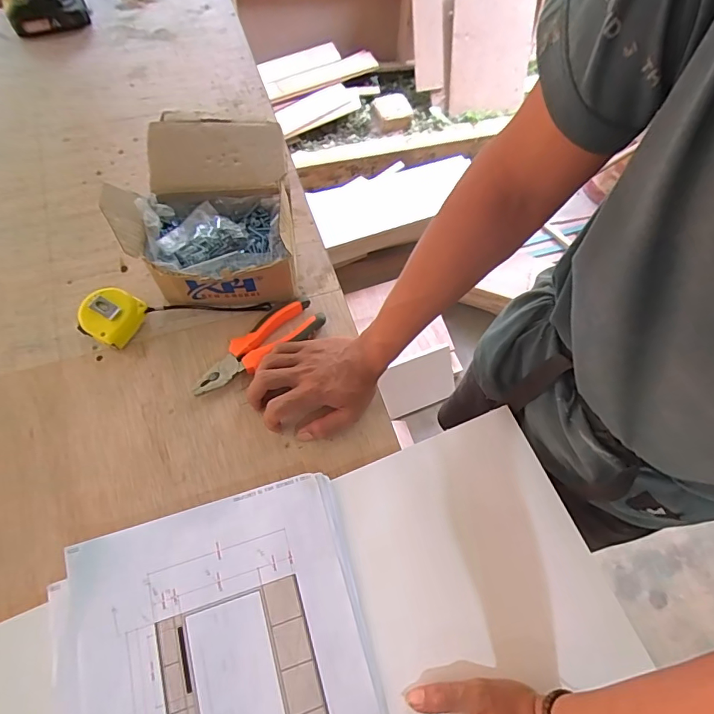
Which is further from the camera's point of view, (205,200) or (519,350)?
(205,200)

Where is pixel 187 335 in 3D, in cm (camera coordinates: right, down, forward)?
(-21.4, -2.7, 56.3)

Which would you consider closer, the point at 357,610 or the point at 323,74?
the point at 357,610

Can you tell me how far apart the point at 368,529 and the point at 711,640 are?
147.5 centimetres

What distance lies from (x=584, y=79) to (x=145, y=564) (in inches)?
20.34

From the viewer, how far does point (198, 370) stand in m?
0.547

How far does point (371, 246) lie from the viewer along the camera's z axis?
1.528 metres

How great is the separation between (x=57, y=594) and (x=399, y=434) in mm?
1017

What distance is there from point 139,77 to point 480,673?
3.269ft

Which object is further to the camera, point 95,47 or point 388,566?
point 95,47

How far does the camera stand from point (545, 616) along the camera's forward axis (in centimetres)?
45.6

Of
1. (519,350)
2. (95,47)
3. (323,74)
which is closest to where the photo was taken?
(519,350)

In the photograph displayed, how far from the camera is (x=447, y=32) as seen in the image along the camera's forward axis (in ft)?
7.343

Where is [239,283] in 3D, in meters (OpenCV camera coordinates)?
(-0.136, -0.085, 0.518)

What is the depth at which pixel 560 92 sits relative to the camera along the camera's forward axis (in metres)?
0.251

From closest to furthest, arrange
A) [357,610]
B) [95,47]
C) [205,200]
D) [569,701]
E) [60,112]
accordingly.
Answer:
[569,701]
[357,610]
[205,200]
[60,112]
[95,47]

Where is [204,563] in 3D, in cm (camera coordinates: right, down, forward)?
(-15.0, 20.3, 43.7)

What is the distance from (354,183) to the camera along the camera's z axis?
1688mm

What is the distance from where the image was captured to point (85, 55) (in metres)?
0.819

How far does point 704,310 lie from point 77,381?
1.957ft

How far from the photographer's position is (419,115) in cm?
248.9

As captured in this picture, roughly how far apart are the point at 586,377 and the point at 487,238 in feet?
0.466

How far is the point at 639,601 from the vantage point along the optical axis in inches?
52.69
